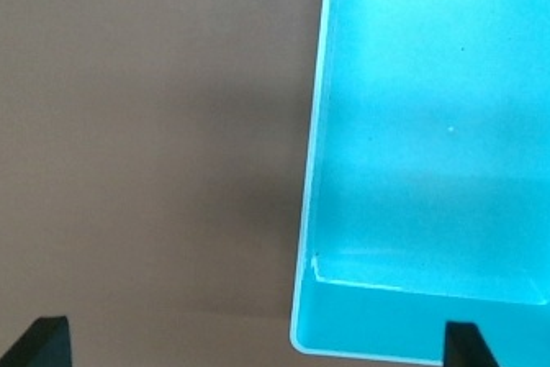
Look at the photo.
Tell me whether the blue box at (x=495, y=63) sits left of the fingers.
no
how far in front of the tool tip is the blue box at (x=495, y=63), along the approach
0.373 m
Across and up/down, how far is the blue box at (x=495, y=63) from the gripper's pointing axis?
right: 0.173 m, then up: 0.054 m
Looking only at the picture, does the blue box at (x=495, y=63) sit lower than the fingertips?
no
